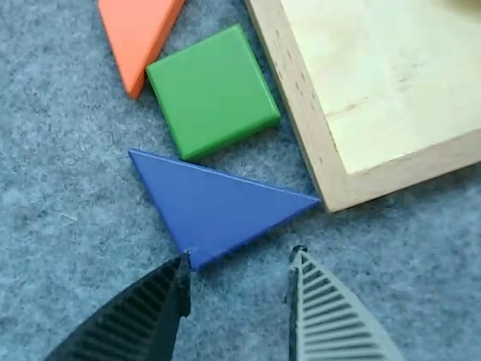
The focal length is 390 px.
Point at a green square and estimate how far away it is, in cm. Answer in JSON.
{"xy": [213, 90], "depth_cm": 12.6}
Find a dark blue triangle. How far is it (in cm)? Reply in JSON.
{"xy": [218, 208], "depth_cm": 12.3}
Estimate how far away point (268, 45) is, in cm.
12.6
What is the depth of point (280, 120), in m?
0.125
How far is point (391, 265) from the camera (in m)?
0.125
